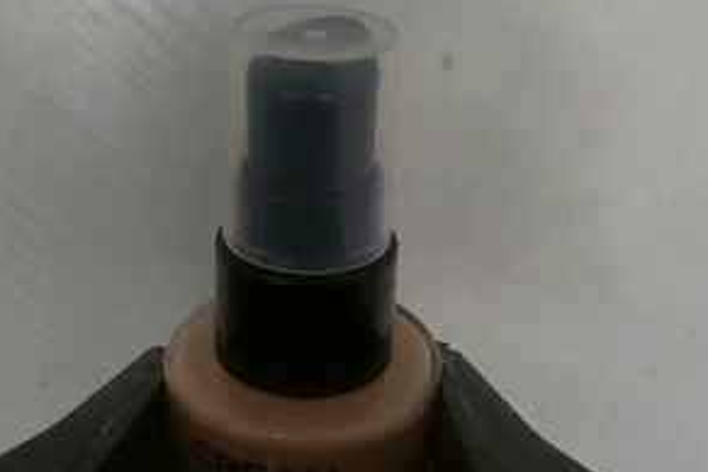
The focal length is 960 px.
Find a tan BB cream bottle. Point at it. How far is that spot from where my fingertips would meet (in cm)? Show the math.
Where the fingertips would meet: at (305, 366), depth ≈ 14.9 cm
Tan BB cream bottle: at (300, 380), depth ≈ 11.8 cm
Forward = object depth − fingertip depth = 11.8 − 14.9 = -3.1 cm
Right of the fingertips ≈ 0.1 cm
Down from the fingertips ≈ -0.2 cm
Straight-line distance = √(forward² + right² + down²) = √((-3.1)² + 0.1² + (-0.2)²) = 3.1 cm
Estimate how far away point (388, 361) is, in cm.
12.5
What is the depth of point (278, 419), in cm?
11.5
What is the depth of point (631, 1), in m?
0.155
